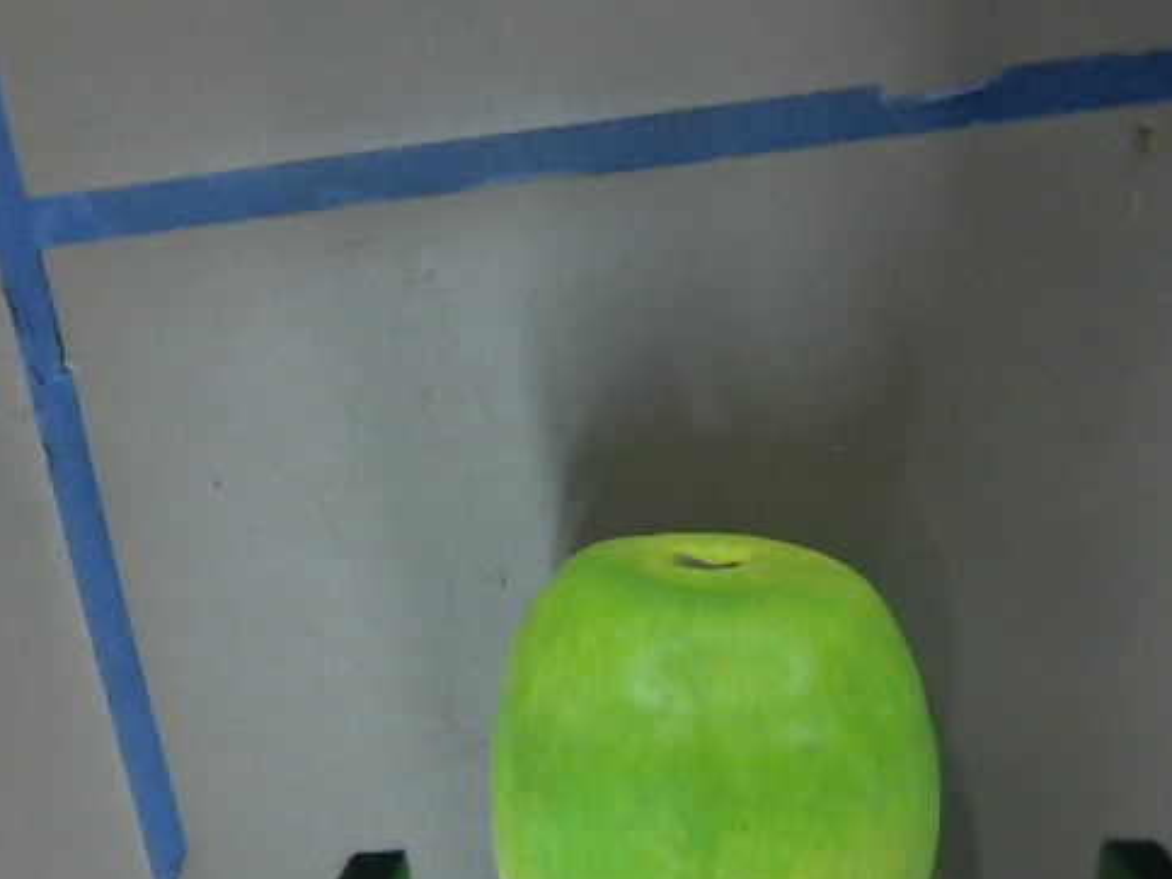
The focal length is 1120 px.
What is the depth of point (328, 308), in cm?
22.7
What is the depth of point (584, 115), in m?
0.215
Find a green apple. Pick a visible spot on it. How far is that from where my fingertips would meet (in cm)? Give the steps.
Where the fingertips would meet: pixel (747, 869), depth ≈ 16.0 cm
Green apple: pixel (715, 763), depth ≈ 17.1 cm
Ahead = object depth − fingertip depth = 17.1 − 16.0 = 1.1 cm
Right of the fingertips ≈ -0.4 cm
Down from the fingertips ≈ -1.2 cm
Distance = √(ahead² + right² + down²) = √(1.1² + (-0.4)² + (-1.2)²) = 1.7 cm
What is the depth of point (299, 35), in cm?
21.4
